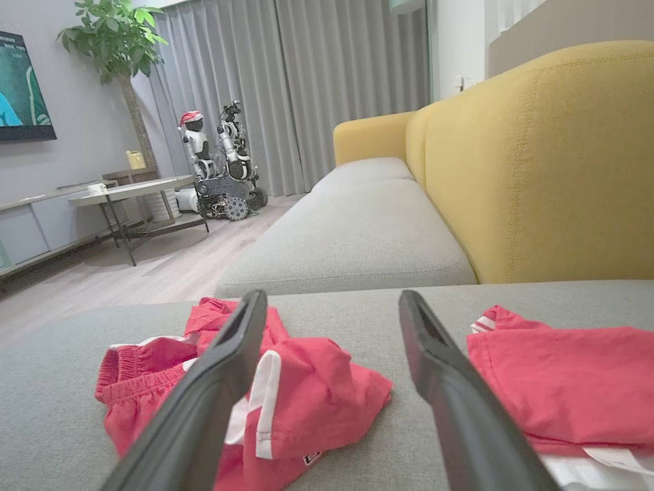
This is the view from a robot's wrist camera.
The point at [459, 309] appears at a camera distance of 40.0cm.
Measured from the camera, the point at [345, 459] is 22.7cm away.
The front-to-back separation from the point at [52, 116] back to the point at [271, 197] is 128.1cm.
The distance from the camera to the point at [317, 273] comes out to 68.2cm.
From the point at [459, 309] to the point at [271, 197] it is 362.5cm.
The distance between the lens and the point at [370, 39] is 333.1cm.
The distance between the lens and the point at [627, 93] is 46.1cm.
